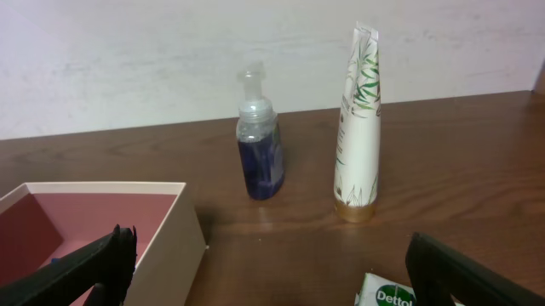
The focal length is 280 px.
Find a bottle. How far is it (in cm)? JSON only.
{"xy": [258, 131], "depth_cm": 32.6}
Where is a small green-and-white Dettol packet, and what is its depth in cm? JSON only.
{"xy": [383, 292], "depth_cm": 21.6}
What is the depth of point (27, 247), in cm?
28.9
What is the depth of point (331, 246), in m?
0.297
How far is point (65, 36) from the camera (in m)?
0.513
